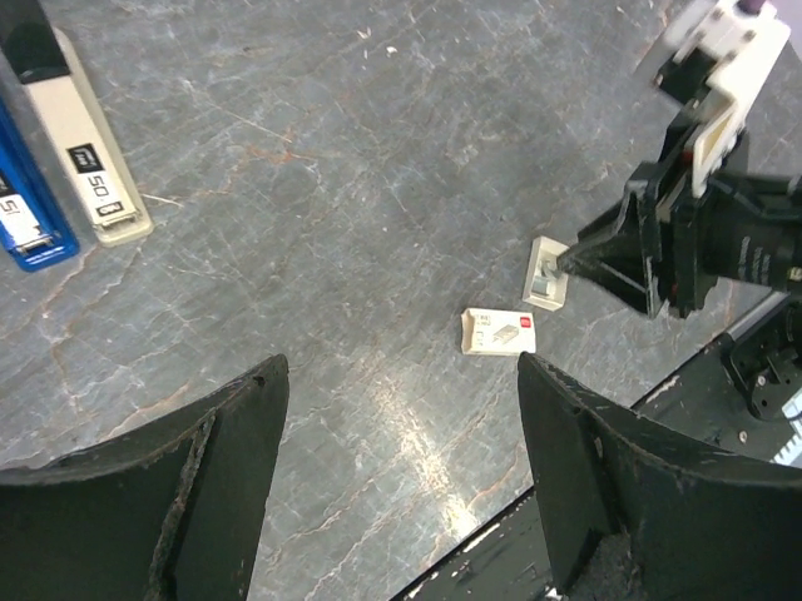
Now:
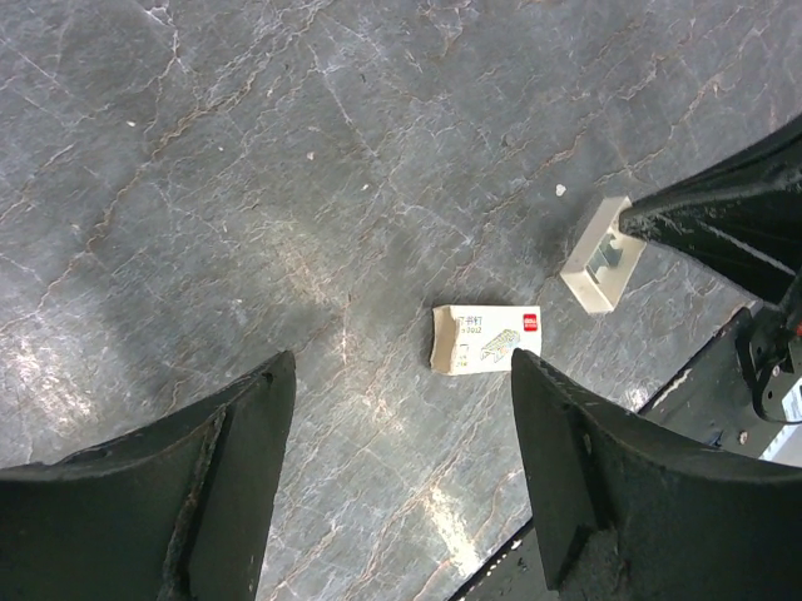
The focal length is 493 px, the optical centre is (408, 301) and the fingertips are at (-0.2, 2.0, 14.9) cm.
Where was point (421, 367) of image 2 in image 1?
[456, 351]
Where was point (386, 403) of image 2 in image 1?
[434, 372]
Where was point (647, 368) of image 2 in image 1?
[636, 371]
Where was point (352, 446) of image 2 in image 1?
[413, 396]
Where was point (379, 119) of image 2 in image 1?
[422, 209]
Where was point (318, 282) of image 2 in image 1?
[390, 296]
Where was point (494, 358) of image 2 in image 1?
[501, 342]
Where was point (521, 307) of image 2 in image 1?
[518, 312]
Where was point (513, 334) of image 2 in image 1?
[513, 328]
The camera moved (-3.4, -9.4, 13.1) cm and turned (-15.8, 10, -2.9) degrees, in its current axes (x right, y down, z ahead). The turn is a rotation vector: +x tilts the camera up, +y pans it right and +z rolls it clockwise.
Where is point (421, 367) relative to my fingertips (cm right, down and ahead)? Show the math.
Match in image 1: (456, 351)
Lens distortion: small
Corrected for the turn = (456, 351) rotated by (15.8, -10, 2.9) degrees = (370, 214)
Disparity in y = 214 − 367 = -153 px
Pixels from centre = 214 − 301 = -87 px
Depth = (focal length × move down − pixels from centre × move ahead) / disparity = (493 × (-9.4) − (-87) × 13.1) / (-153) = (-4634.2 − (-1139.7)) / (-153) = -3494.5 / (-153) = 22.8 cm
Right of the camera = (x − centre x) × depth / focal length = (421 − 408) × 22.8 / 493 = 0.6 cm
Down from the camera = (y − centre y) × depth / focal length = (367 − 301) × 22.8 / 493 = 3.1 cm
Offset = (right, down, depth) − fingertips = (0.6, 3.1, 22.8) − (-0.2, 2.0, 14.9) = (0.8, 1.1, 7.9) cm
Between the fingers? no
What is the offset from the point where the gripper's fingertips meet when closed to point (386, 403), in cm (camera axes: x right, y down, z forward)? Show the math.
Match in image 1: (434, 372)
Lens distortion: small
Corrected for the turn = (434, 372) rotated by (15.8, -10, 2.9) degrees = (347, 234)
Disparity in y = 234 − 403 = -169 px
Pixels from centre = 234 − 301 = -67 px
Depth = (focal length × move down − pixels from centre × move ahead) / disparity = (493 × (-9.4) − (-67) × 13.1) / (-169) = (-4634.2 − (-877.7)) / (-169) = -3756.5 / (-169) = 22.2 cm
Right of the camera = (x − centre x) × depth / focal length = (386 − 408) × 22.2 / 493 = -1.0 cm
Down from the camera = (y − centre y) × depth / focal length = (403 − 301) × 22.2 / 493 = 4.6 cm
Offset = (right, down, depth) − fingertips = (-1.0, 4.6, 22.2) − (-0.2, 2.0, 14.9) = (-0.8, 2.6, 7.3) cm
Between the fingers? no
